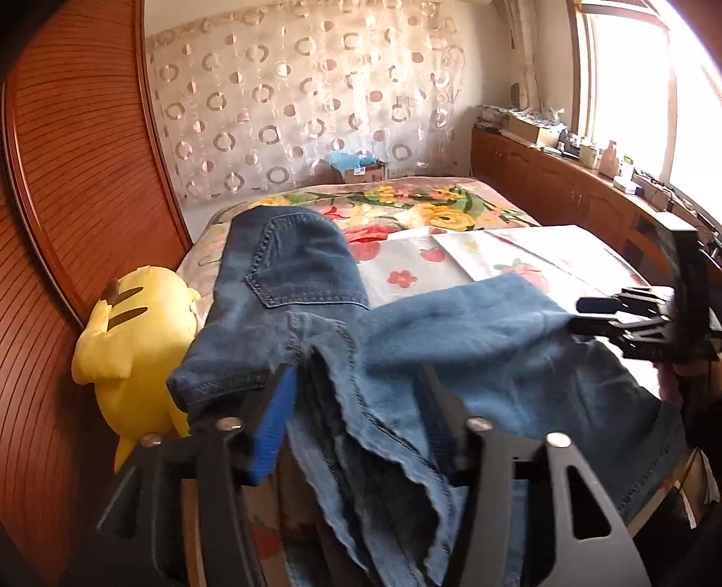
Prompt: Let me know the depth of pixel (467, 472). Give it in mm. Tell me briefly.
Response: Relative to the camera, pixel (467, 472) sits at a depth of 62 mm.

Prompt: Let me know the depth of pixel (308, 417). Give it in mm. Tell me briefly.
Response: Relative to the camera, pixel (308, 417) sits at a depth of 131 mm.

Prompt: Let me know the depth of pixel (162, 168). Give it in mm. Tell me briefly.
Response: Relative to the camera, pixel (162, 168) sits at a depth of 795 mm.

Prompt: Let me know the depth of pixel (262, 199). Give it in mm. Tell me briefly.
Response: Relative to the camera, pixel (262, 199) sits at a depth of 1194 mm.

